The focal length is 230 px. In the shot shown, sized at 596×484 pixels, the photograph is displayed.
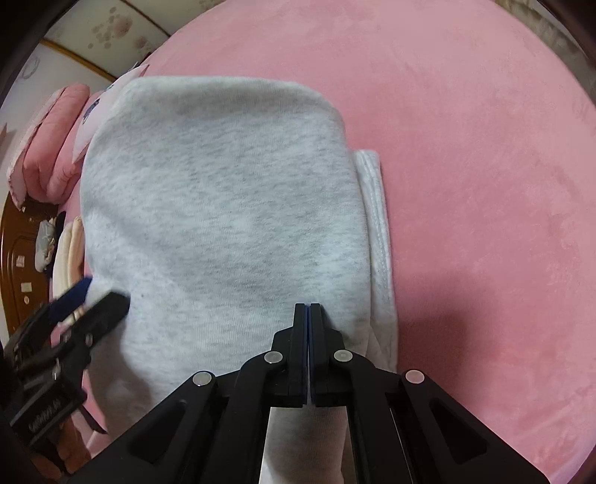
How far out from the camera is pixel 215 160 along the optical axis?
130mm

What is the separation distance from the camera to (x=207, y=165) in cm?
13.1

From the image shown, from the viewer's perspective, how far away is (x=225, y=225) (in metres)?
0.131

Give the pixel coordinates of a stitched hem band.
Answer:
[374, 239]
